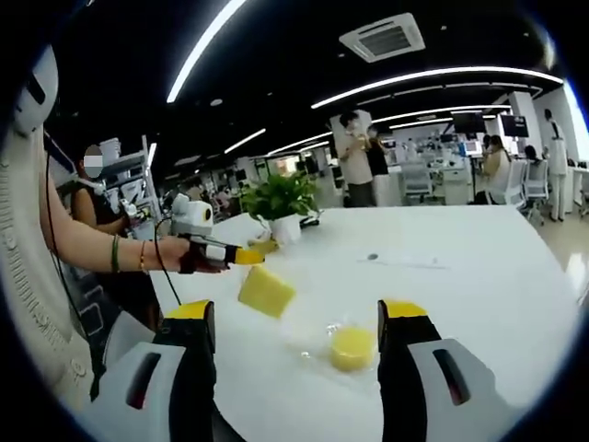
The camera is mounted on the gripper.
### Quick one: depth of the point at (433, 137) in millimeters?
about 4506mm

### i need the depth for the point at (395, 203)
Report lengths in millimeters.
about 2943mm

### Range to the point at (262, 288) in millimeters?
about 312mm

### Out of the point at (164, 243) and the point at (418, 317), which one is the farther away?
the point at (164, 243)

### Please tell me the depth of the point at (349, 230) as seen from the camera. Report lengths in millimeters.
about 891mm

### Tell me the distance between the point at (262, 288) and the point at (395, 203). Report lengths in millimeters.
about 3163mm

### Range to the point at (231, 147) in millimeters?
about 5283mm

